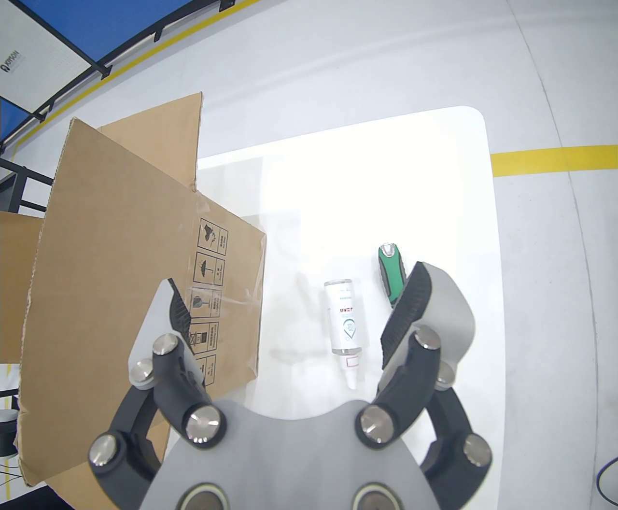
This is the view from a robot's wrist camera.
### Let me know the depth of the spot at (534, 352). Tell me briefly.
Looks like 67.4 centimetres.

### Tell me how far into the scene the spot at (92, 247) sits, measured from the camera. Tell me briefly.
I'd say 15.7 centimetres.

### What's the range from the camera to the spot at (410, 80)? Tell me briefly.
Depth: 102.2 centimetres.

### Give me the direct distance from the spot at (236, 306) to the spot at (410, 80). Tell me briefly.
Approximately 129.0 centimetres.

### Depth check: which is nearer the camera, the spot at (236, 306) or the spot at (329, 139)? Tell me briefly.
the spot at (236, 306)

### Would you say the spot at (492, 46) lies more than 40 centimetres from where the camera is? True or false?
true

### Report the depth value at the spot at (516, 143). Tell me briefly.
Roughly 81.6 centimetres from the viewpoint.

